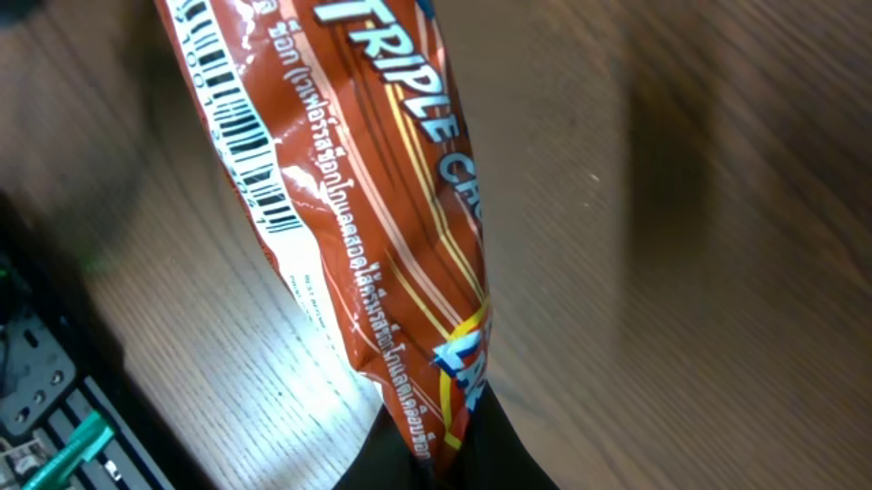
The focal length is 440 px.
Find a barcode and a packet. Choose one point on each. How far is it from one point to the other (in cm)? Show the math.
Barcode: at (237, 128), depth ≈ 4.9 cm
Packet: at (319, 75), depth ≈ 4.7 cm
Difference in the image plane ≈ 1.1 cm
Depth difference = 4.9 - 4.7 = 0.2 cm
Straight-line distance = √(difference in the image plane² + depth difference²) = √(1.1² + 0.2²) = 1.1 cm
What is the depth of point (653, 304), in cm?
26.5
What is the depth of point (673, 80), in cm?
27.1
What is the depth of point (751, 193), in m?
0.26
